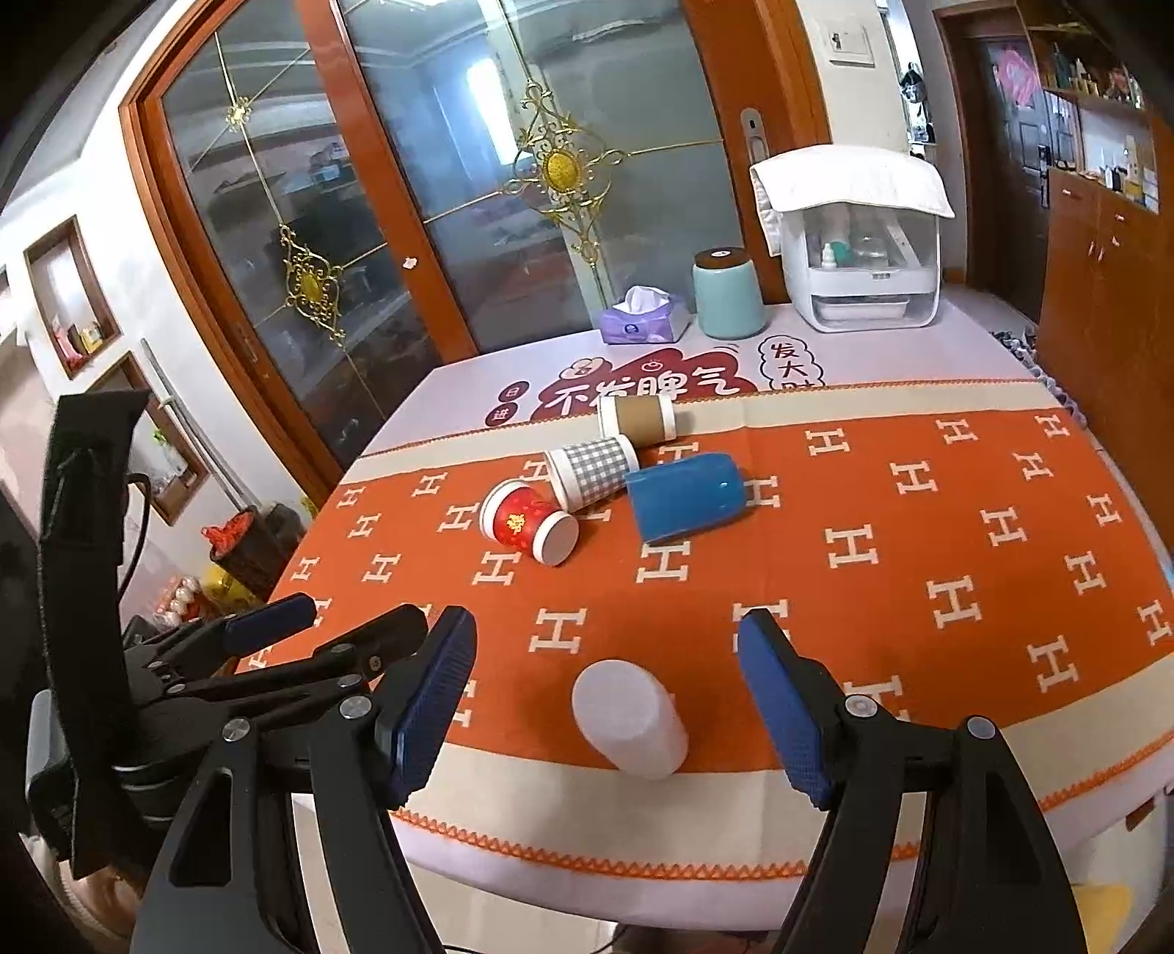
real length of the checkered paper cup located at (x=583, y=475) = 9.3 cm
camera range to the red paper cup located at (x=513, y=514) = 42.7 cm
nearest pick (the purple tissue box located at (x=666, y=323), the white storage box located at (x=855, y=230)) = the white storage box
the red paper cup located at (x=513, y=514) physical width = 5.5 cm
